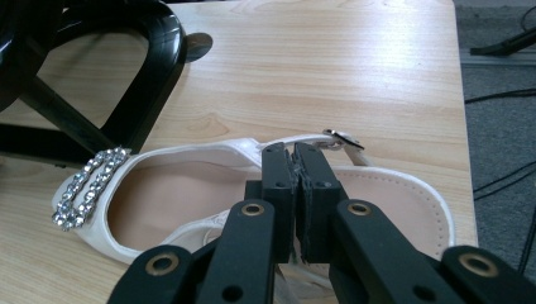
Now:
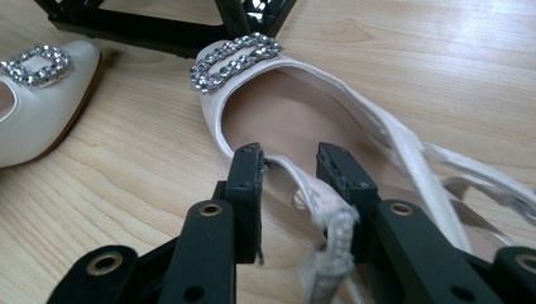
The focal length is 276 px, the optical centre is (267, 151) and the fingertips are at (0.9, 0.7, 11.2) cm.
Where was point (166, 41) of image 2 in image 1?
[40, 154]
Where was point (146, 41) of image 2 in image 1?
[19, 155]
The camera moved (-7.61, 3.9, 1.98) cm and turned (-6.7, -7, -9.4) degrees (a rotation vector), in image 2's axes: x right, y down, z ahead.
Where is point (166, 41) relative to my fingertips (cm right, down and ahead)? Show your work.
Match in image 1: (40, 154)
Lens distortion: small
Without the rotation = (40, 154) rotated by (6.7, 7, 9.4) degrees = (94, 91)
Disparity in x = 94 − 166 = -72 px
Pixels from centre = 94 − 267 = -173 px
Depth = (focal length × move right − pixels from centre × move ahead) / disparity = (276 × (-7.61) − (-173) × 1.98) / (-72) = (-2100.36 − (-342.54)) / (-72) = -1757.82 / (-72) = 24.4 cm
Right of the camera = (x − centre x) × depth / focal length = (166 − 267) × 24.4 / 276 = -8.9 cm
Down from the camera = (y − centre y) × depth / focal length = (41 − 151) × 24.4 / 276 = -9.7 cm
From the fingertips = (right, down, depth) − fingertips = (-8.9, -9.7, 24.4) − (0.9, 0.7, 11.2) = (-9.8, -10.4, 13.2) cm
Is that point where the fingertips would close? no
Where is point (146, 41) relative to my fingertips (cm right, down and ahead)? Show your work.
Match in image 1: (19, 155)
Lens distortion: small
Without the rotation = (19, 155) rotated by (6.7, 7, 9.4) degrees = (76, 89)
Disparity in x = 76 − 146 = -70 px
Pixels from centre = 76 − 267 = -191 px
Depth = (focal length × move right − pixels from centre × move ahead) / disparity = (276 × (-7.61) − (-191) × 1.98) / (-70) = (-2100.36 − (-378.18)) / (-70) = -1722.18 / (-70) = 24.6 cm
Right of the camera = (x − centre x) × depth / focal length = (146 − 267) × 24.6 / 276 = -10.8 cm
Down from the camera = (y − centre y) × depth / focal length = (41 − 151) × 24.6 / 276 = -9.8 cm
From the fingertips = (right, down, depth) − fingertips = (-10.8, -9.8, 24.6) − (0.9, 0.7, 11.2) = (-11.7, -10.5, 13.4) cm
Is that point where the fingertips would close? no
